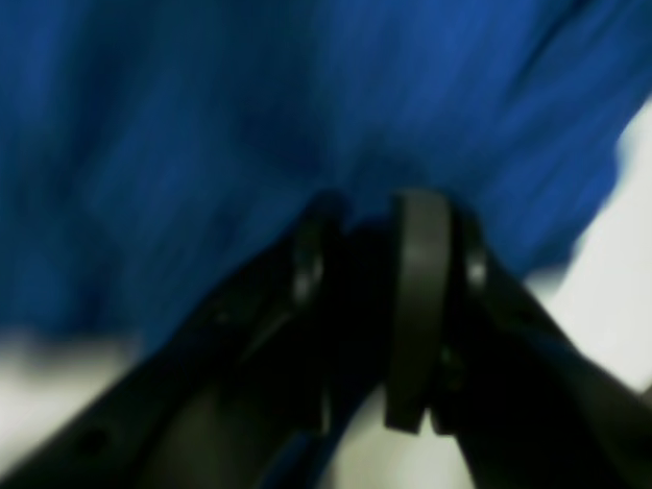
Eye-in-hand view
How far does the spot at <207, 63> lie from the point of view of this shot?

13.8 cm.

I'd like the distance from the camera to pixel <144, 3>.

13.8 cm.

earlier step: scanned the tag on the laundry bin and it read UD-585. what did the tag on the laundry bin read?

UD-585

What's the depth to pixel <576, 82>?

16.7 cm.

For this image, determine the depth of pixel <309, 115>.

14.6 cm.

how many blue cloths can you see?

there's one blue cloth in view.

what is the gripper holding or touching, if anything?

the blue cloth

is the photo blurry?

yes, the whole photo is quite blurry.

